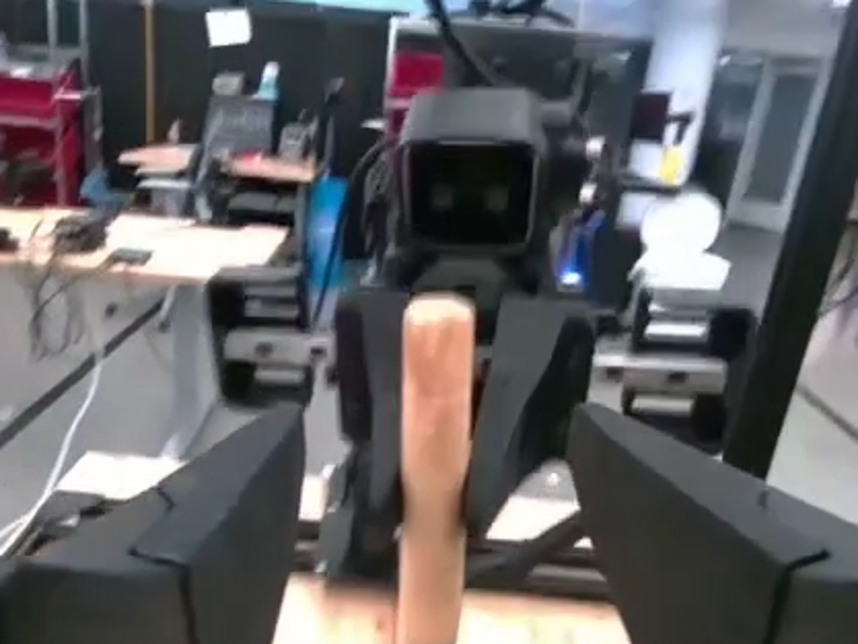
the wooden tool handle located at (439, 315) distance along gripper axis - 1.7 inches
